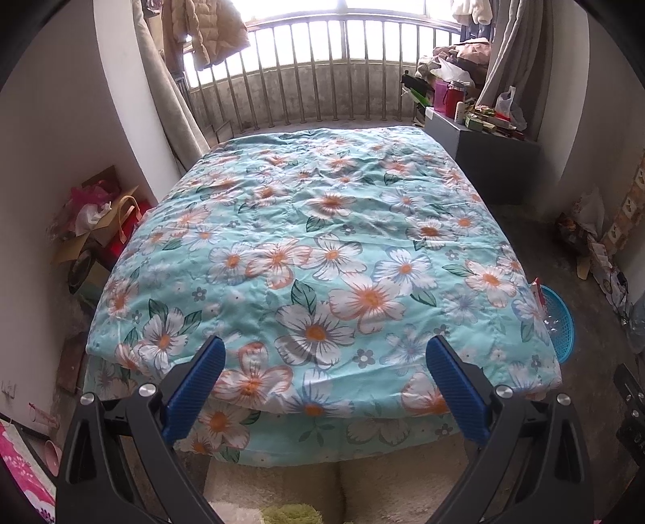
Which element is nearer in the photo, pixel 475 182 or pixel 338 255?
pixel 338 255

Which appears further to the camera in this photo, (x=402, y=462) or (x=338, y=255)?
(x=338, y=255)

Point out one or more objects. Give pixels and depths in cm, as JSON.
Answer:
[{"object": "bed", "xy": [323, 250], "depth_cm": 28.4}]

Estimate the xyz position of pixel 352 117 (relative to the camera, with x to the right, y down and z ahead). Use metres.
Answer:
(0.268, -1.408, 1.945)

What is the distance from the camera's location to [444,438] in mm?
188

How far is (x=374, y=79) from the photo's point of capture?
163.7 cm

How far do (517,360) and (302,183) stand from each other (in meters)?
0.38

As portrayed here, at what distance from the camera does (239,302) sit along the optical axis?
24.2 cm

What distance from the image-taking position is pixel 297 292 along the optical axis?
0.807 feet

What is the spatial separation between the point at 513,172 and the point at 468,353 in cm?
123.4

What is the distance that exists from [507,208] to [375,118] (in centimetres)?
148.3

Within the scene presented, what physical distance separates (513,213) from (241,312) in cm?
140.6

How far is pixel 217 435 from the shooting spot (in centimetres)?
18.3

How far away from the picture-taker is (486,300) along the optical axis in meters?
0.22

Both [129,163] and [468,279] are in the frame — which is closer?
[468,279]

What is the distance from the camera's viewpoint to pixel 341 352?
20.9 centimetres

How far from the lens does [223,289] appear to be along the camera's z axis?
0.25 metres

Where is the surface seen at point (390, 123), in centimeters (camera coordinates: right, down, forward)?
(59.4, -130.8, 185.6)
